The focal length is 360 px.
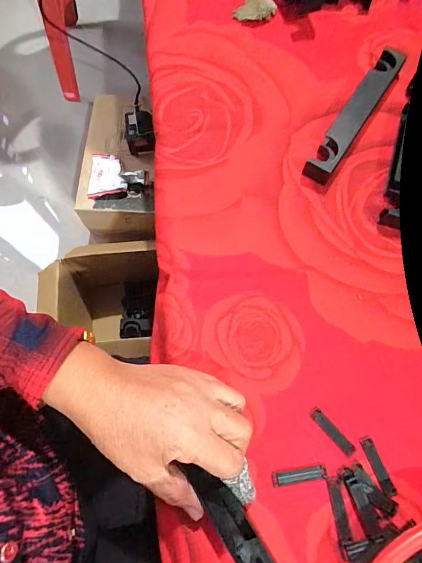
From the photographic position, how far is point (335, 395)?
0.320 metres

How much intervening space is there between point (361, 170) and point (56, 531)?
0.460m

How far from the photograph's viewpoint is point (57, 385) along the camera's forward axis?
25.4 cm

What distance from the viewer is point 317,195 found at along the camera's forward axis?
0.403 m

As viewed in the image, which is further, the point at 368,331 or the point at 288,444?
the point at 368,331

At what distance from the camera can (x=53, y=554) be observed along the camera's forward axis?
28.1 centimetres

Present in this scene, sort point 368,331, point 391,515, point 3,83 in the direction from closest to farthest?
1. point 391,515
2. point 368,331
3. point 3,83

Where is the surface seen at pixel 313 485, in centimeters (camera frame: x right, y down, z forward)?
(8.4, 16.8, 29.6)

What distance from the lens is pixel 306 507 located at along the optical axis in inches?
11.44

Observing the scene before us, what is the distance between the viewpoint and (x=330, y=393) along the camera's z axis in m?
0.321

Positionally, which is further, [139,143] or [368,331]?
[139,143]

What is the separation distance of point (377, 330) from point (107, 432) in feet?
0.844

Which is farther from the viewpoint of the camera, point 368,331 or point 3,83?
point 3,83

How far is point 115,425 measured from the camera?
248 mm

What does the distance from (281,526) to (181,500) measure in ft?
0.290

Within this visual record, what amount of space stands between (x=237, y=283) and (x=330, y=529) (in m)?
0.220

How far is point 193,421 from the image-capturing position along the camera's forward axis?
9.90 inches

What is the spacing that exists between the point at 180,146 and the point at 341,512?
0.402 metres

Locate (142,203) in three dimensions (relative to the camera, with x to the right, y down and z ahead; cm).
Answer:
(-14.5, -16.5, 75.6)

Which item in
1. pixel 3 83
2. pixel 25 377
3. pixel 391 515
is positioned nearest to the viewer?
pixel 25 377

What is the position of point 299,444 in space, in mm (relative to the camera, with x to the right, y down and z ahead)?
(76, 140, 308)

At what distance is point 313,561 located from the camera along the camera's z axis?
0.277 meters

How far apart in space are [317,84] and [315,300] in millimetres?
297
